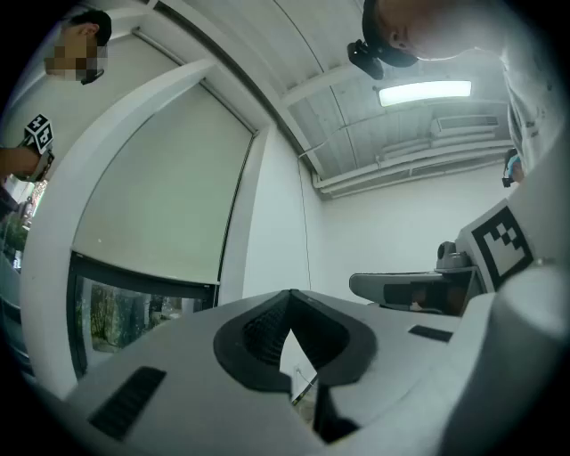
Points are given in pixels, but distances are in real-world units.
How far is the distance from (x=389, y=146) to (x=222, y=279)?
7.753 ft

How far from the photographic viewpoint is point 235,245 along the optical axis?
2.426 feet

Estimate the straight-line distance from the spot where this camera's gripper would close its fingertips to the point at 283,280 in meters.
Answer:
0.822

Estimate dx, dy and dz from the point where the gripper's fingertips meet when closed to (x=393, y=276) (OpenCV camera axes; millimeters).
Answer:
(91, -7, -8)

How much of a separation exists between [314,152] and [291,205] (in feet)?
2.919

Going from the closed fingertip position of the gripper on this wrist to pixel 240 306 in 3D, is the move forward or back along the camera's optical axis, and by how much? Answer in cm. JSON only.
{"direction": "back", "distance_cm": 3.4}

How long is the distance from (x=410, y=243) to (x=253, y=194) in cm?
186.6

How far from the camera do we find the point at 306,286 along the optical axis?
3.734 ft

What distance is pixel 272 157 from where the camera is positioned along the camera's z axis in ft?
3.464

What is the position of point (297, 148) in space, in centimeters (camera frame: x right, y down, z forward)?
(13.6, -102.5, 159.9)

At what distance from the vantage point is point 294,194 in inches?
50.36

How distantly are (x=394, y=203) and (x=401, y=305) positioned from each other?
2093 mm

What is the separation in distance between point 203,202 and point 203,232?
170 mm

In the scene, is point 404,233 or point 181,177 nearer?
point 181,177

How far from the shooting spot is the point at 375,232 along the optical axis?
1.610 meters

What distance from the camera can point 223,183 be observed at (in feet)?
2.753

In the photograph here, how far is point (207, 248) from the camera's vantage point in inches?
26.56

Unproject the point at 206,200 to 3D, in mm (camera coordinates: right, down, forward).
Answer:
(-469, -153, 709)

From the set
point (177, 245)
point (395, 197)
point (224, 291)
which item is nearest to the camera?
point (177, 245)

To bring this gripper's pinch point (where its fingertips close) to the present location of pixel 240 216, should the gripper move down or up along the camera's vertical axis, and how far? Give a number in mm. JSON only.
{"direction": "up", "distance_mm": 116}

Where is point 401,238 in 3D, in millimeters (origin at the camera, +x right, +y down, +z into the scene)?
(1459, 144, 1405)

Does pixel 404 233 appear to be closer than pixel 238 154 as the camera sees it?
No

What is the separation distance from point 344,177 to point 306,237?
1012mm

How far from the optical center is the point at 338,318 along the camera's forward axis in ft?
0.205

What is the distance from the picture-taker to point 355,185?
1.866 m

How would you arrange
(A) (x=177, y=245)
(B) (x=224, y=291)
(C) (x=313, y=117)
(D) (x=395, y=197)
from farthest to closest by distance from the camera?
(D) (x=395, y=197) > (C) (x=313, y=117) > (B) (x=224, y=291) > (A) (x=177, y=245)

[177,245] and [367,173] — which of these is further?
[367,173]
